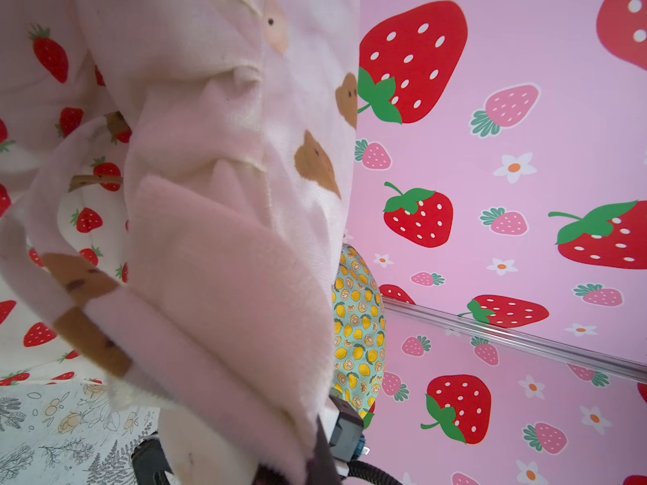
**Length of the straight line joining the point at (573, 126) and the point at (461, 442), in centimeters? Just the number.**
73.1

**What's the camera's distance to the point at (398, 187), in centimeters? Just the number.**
67.0

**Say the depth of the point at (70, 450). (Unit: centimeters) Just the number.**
22.9

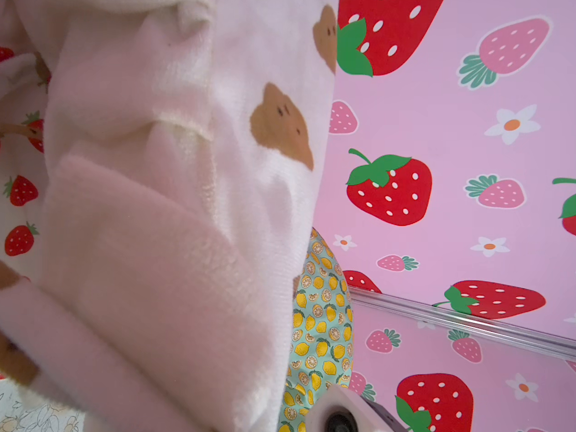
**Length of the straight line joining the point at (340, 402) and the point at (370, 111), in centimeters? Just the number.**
54.0

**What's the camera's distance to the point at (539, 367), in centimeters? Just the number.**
86.8

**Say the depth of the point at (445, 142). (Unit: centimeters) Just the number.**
61.3

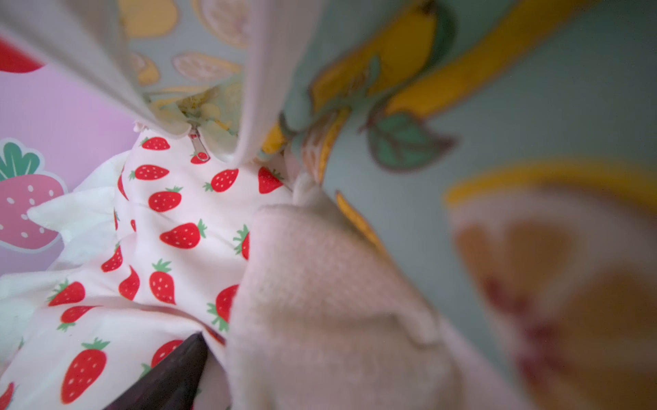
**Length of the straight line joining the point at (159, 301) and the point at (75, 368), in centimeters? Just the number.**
3.6

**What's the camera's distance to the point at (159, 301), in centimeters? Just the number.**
10.1

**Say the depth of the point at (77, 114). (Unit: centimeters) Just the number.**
24.1

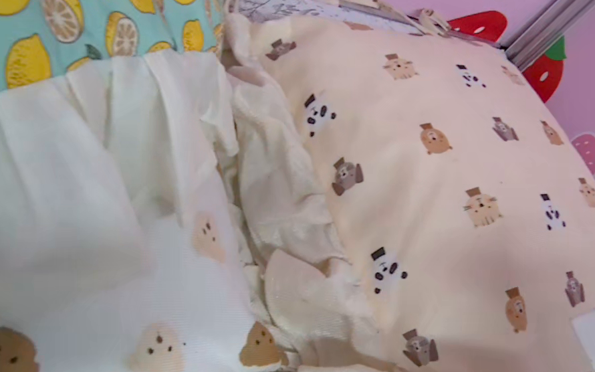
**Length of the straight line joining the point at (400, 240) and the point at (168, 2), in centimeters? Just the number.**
21.7

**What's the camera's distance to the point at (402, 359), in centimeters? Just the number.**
32.2

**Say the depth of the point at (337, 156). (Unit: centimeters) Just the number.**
37.9

